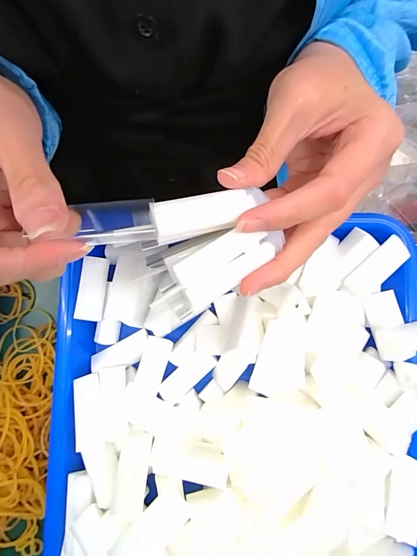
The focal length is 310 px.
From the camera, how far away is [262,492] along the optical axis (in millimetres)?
185

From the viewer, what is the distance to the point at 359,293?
0.220m

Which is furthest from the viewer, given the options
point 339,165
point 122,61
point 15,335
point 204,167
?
point 204,167

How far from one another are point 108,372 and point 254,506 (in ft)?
0.405

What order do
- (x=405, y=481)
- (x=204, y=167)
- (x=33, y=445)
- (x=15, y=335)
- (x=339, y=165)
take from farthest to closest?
(x=204, y=167) → (x=15, y=335) → (x=33, y=445) → (x=405, y=481) → (x=339, y=165)

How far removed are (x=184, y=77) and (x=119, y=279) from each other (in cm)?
13.3

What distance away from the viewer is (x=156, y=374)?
218mm

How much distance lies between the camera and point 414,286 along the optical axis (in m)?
0.217

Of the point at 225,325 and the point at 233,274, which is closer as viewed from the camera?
the point at 233,274

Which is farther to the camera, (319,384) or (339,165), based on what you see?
(319,384)

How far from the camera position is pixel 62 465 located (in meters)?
0.209

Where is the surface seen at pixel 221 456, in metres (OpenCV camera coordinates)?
(0.008, 0.115, 0.203)

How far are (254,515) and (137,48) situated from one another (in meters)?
0.265

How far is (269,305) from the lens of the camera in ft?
0.705

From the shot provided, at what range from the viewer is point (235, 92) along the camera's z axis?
201 millimetres

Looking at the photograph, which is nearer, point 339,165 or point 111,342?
point 339,165

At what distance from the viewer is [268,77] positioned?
7.43 inches

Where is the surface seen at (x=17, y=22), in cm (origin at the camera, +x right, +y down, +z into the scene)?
(-9.4, -12.6, 15.5)

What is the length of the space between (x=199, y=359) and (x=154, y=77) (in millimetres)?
180

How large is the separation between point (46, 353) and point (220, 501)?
16.1 centimetres

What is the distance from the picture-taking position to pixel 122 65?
0.562 feet

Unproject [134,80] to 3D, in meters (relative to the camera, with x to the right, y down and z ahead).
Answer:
(-0.042, -0.113, 0.179)

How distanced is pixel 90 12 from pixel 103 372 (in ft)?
0.677
